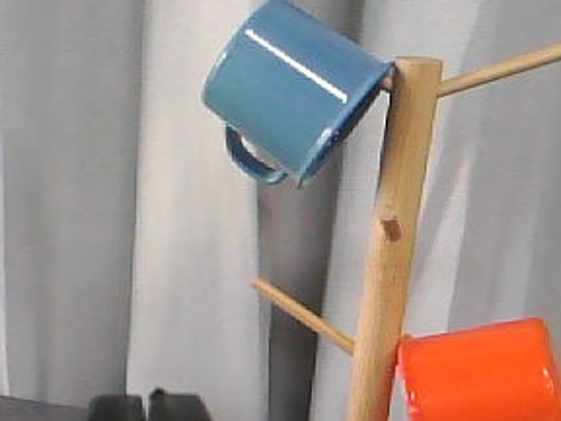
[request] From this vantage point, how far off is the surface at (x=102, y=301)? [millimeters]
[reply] about 690 mm
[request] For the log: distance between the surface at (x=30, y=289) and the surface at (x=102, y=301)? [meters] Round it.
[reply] about 0.05 m
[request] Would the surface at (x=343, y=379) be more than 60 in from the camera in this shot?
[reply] no
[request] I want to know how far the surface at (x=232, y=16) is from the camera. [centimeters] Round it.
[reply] about 60 cm
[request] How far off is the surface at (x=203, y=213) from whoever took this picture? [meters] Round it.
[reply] about 0.64 m
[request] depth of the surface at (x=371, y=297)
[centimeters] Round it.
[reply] about 49 cm
